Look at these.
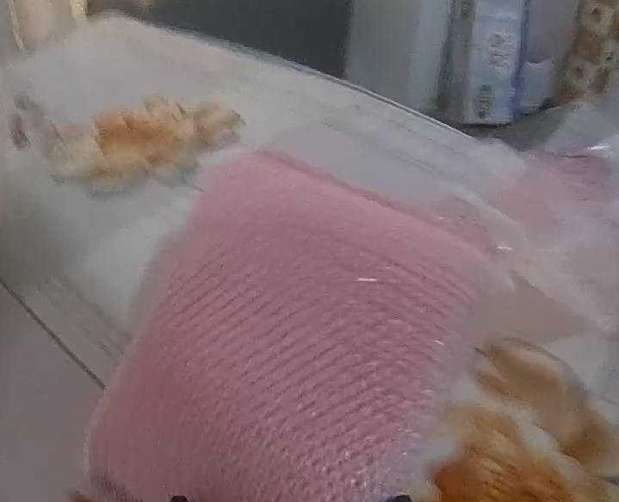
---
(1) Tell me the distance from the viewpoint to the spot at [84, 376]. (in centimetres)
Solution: 18.2cm.
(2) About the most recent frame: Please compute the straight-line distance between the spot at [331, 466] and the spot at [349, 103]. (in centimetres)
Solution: 29.2cm.
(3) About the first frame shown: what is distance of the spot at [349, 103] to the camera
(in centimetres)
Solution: 35.5cm.
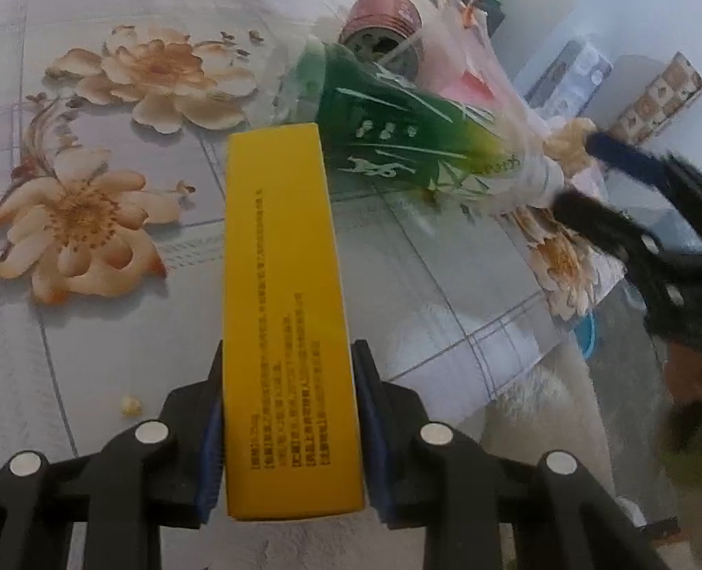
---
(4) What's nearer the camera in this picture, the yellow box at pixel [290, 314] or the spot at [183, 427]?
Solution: The spot at [183, 427].
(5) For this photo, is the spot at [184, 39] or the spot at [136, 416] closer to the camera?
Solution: The spot at [136, 416].
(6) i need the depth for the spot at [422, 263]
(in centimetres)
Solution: 25.2cm.
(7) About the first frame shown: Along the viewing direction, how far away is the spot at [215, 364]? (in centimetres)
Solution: 11.7cm.
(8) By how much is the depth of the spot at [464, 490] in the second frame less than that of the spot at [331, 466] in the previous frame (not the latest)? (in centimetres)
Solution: 3.5cm.
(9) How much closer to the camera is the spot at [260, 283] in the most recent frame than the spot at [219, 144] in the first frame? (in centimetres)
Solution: 20.1cm.
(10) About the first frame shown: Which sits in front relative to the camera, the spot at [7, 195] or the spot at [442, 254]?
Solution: The spot at [442, 254].
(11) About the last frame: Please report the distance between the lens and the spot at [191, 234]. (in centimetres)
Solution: 18.7cm.
